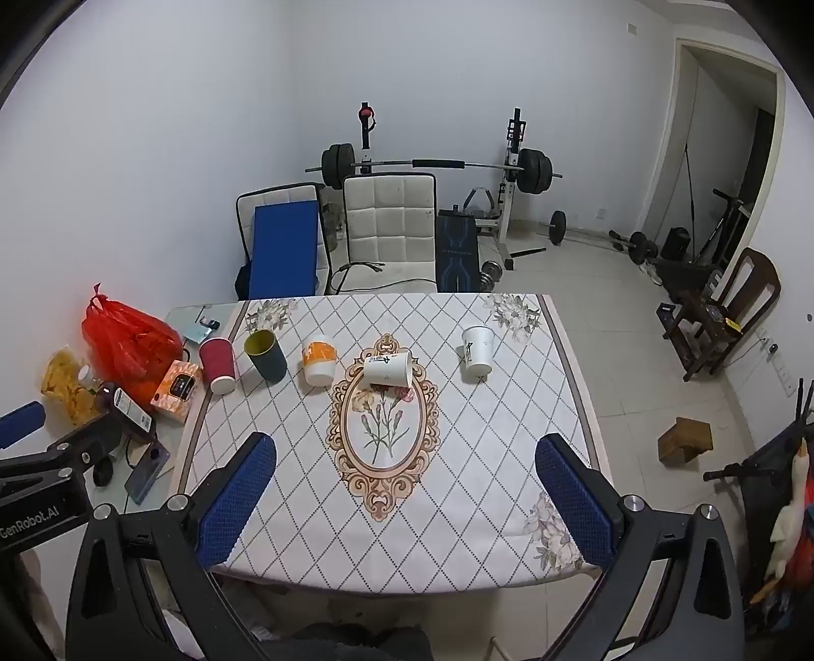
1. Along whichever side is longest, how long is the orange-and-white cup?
Around 114 mm.
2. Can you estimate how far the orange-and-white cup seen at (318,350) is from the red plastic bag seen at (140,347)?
Around 475 mm.
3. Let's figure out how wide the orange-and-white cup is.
Around 71 mm.
